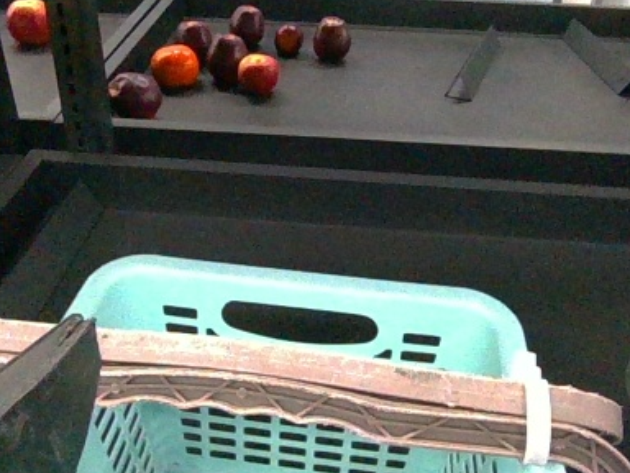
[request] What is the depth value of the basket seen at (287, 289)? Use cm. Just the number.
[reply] 44.9
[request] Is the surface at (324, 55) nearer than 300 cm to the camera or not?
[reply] Yes
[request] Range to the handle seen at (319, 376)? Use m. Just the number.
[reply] 0.231
